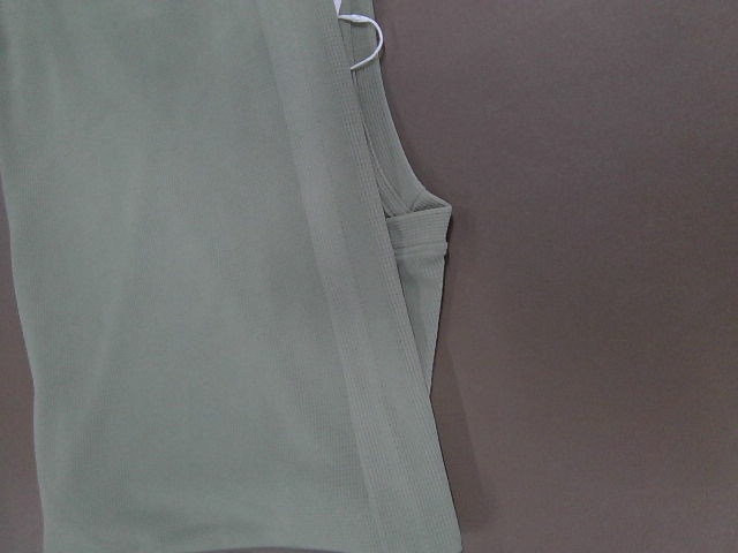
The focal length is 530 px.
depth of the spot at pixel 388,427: 30.3 cm
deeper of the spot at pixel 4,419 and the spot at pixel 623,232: the spot at pixel 4,419
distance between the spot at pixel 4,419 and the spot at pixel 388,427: 32.9 cm
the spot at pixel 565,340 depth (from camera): 27.0 cm
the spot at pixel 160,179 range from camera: 36.2 cm
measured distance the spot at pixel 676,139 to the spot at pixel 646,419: 13.4 cm
